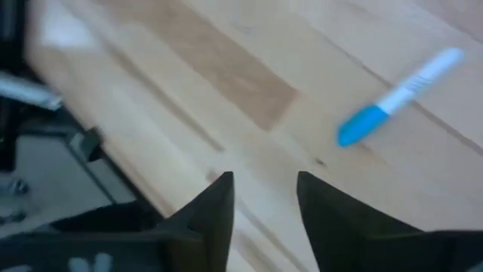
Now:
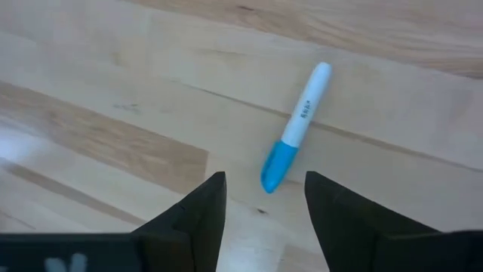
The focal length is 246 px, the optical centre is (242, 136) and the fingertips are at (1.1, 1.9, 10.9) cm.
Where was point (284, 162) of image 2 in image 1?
[369, 124]
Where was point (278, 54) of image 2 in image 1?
[414, 28]
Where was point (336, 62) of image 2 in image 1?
[468, 52]
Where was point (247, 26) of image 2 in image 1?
out of view
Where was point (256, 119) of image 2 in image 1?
[360, 78]
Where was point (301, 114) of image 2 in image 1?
[410, 87]
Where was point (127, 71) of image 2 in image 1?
out of view
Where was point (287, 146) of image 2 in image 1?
[379, 112]
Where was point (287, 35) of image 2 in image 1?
[434, 14]
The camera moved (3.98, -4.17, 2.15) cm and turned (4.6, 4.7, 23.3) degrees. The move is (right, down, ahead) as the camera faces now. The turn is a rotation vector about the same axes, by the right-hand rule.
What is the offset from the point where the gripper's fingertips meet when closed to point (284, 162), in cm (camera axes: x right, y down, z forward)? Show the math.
In image 1: (369, 124)
Lens distortion: small
Corrected for the turn = (369, 124) rotated by (-4.6, -4.7, -23.3) degrees = (334, 100)
Shift in y = 100 - 162 = -62 px
Pixels from centre = 100 - 136 = -36 px
Depth = (focal length * move down - pixels from centre * move ahead) / shift = (246 * (-4.17) - (-36) * 2.15) / (-62) = (-1025.82 - (-77.4)) / (-62) = -948.42 / (-62) = 15.3 cm
Right of the camera = (x - centre x) * depth / focal length = (284 - 242) * 15.3 / 246 = 2.6 cm
Down from the camera = (y - centre y) * depth / focal length = (162 - 136) * 15.3 / 246 = 1.6 cm
From the fingertips = (right, down, depth) - fingertips = (2.6, 1.6, 15.3) - (1.1, 1.9, 10.9) = (1.5, -0.3, 4.4) cm
If I closed now, would that point be between the fingertips? no
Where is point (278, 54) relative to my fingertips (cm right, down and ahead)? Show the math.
In image 1: (414, 28)
Lens distortion: small
Corrected for the turn = (414, 28) rotated by (-4.6, -4.7, -23.3) degrees = (333, 5)
Shift in x = 333 - 278 = 55 px
Pixels from centre = 333 - 242 = 91 px
Depth = (focal length * move right - pixels from centre * move ahead) / shift = (246 * 3.98 - 91 * 2.15) / 55 = (979.08 - 195.65) / 55 = 783.43 / 55 = 14.2 cm
Right of the camera = (x - centre x) * depth / focal length = (278 - 242) * 14.2 / 246 = 2.1 cm
Down from the camera = (y - centre y) * depth / focal length = (54 - 136) * 14.2 / 246 = -4.7 cm
From the fingertips = (right, down, depth) - fingertips = (2.1, -4.7, 14.2) - (1.1, 1.9, 10.9) = (1.0, -6.6, 3.3) cm
If I closed now, would that point be between the fingertips? no
